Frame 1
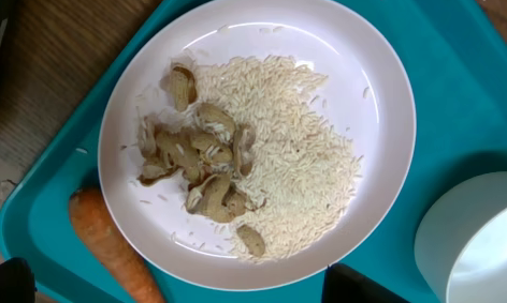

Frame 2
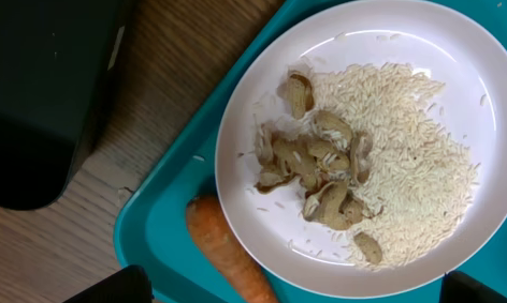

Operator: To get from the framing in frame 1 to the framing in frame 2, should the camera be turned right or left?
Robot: left
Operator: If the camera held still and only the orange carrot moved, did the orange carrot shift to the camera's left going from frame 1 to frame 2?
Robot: no
